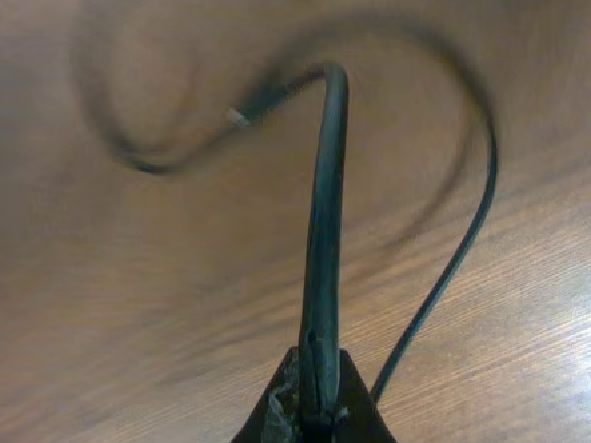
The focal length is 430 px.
What's the camera's distance to point (84, 402)?
=> 0.300 m
I'm trying to figure out if point (586, 142) or the wooden table located at (46, 324) is closer to the camera. Which?
=> Point (586, 142)
Would you say the small pale plug located at (240, 116) sits under 0.5 m away from the camera? (Y/N)
=> Y
How far would I have to move to get from the small pale plug located at (240, 116) to point (527, 51) in a straight line?
=> 0.194 m
What's the distance from my viewpoint to point (12, 27)?
=> 0.342 m
Please tell me the depth of point (527, 51) as seen from the camera.
=> 0.268 m
Please determine how far apart point (84, 402) and the wooden table located at (46, 324) are.
=> 0.060 m
